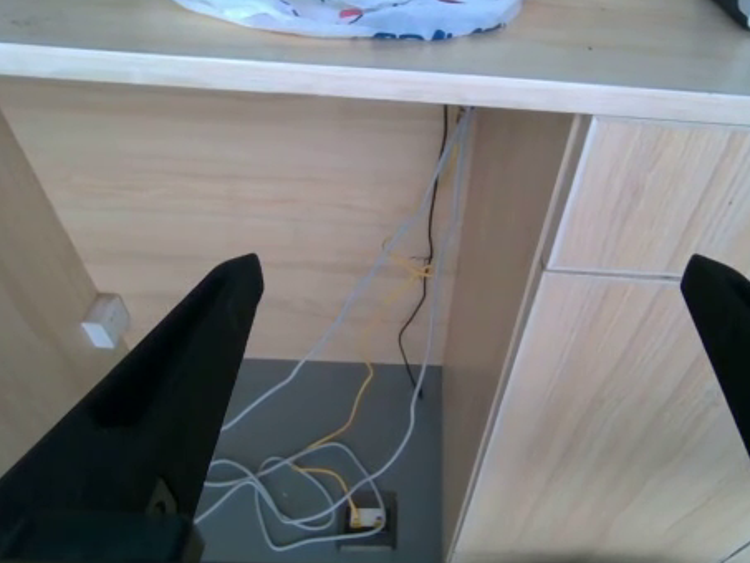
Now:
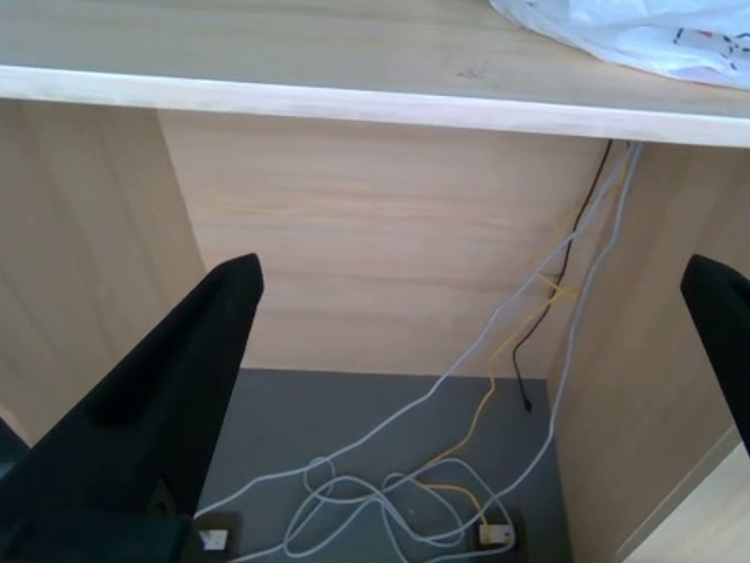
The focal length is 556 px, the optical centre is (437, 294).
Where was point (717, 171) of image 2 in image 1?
[497, 143]
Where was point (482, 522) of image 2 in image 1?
[350, 505]
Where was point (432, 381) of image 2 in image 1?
[325, 367]
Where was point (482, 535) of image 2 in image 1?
[352, 519]
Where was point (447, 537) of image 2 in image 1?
[315, 520]
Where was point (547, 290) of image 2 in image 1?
[420, 274]
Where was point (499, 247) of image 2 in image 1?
[363, 230]
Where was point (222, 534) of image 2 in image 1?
hidden
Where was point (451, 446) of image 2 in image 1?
[333, 430]
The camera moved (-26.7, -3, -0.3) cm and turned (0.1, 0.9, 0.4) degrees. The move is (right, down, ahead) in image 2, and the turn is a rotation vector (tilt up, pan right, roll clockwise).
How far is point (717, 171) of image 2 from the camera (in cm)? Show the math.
In image 1: (497, 143)
Lens distortion: small
With the camera's turn undone = (497, 143) rotated by (-0.1, -0.9, -0.4) degrees = (487, 144)
Shift in x = 487 − 717 = -230 px
Pixels from centre = 487 − 437 = 50 px
Depth = (focal length × move right − pixels from centre × move ahead) / shift = (556 × (-26.7) − 50 × (-0.3)) / (-230) = (-14845.2 − (-15)) / (-230) = -14830.2 / (-230) = 64.5 cm
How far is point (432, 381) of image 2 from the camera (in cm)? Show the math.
In image 1: (325, 367)
Lens distortion: small
With the camera's turn undone = (325, 367) rotated by (-0.1, -0.9, -0.4) degrees = (316, 369)
Shift in x = 316 − 432 = -116 px
Pixels from centre = 316 − 437 = -121 px
Depth = (focal length × move right − pixels from centre × move ahead) / shift = (556 × (-26.7) − (-121) × (-0.3)) / (-116) = (-14845.2 − 36.3) / (-116) = -14881.5 / (-116) = 128.3 cm
